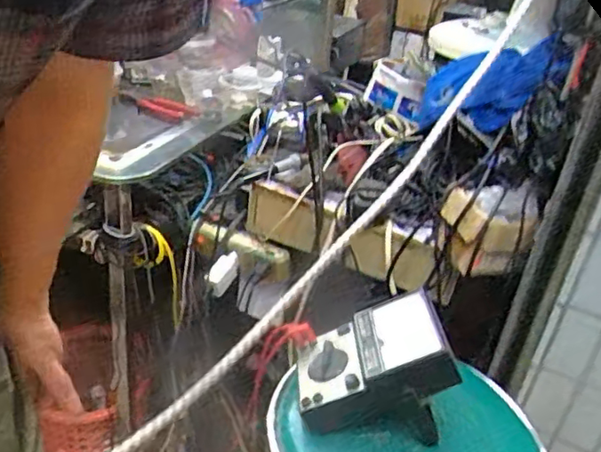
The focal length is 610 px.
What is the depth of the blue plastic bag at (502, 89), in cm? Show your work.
Edge pixels: (416, 110), (567, 72)
Physical size ≈ 20.5 cm
Apparent size = √((567 − 416)² + (110 − 72)²) = 156 px
Depth = focal length × physical size / apparent size = 610 × 20.5 / 156 = 80.2 cm
